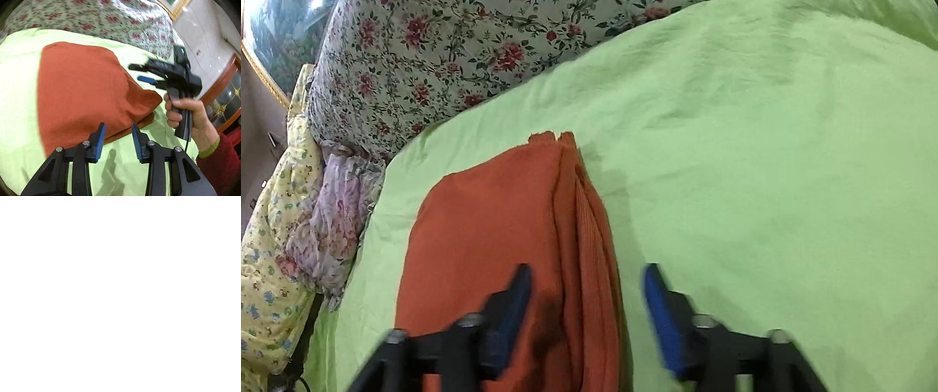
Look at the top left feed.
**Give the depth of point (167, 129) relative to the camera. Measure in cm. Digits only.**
23.2

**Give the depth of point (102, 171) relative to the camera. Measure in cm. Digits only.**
12.4

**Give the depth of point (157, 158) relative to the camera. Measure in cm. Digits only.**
5.7

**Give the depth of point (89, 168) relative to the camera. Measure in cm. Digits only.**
11.9

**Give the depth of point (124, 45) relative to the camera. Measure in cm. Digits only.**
42.6

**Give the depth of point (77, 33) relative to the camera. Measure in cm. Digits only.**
30.6

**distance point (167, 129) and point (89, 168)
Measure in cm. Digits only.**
22.4

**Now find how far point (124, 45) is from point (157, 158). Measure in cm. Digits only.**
50.1

